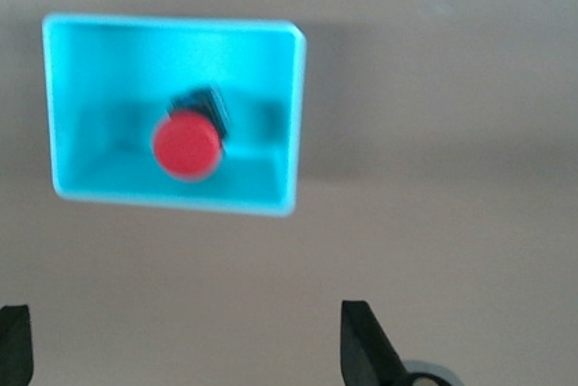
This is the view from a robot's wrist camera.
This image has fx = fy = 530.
Judging by eye, the red button at (186, 146) is 11.5 in from the camera.
Relative to where the jaws point in the wrist view, the red button at (186, 146) is 1.3 in up.
